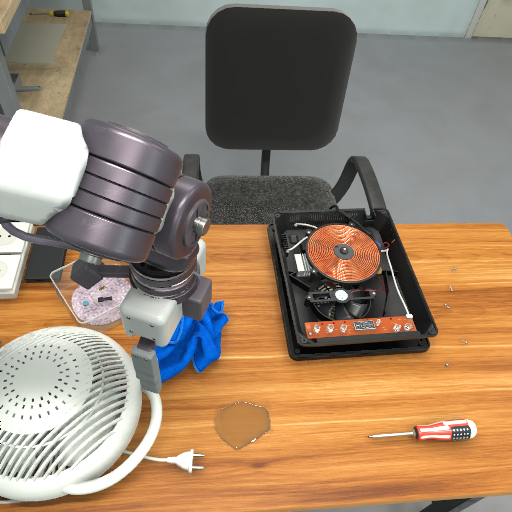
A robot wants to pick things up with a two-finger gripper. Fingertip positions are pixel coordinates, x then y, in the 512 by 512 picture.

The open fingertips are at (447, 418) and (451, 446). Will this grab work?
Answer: Yes

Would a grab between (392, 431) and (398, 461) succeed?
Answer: No

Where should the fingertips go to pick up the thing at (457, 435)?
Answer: [[417, 421], [423, 447]]

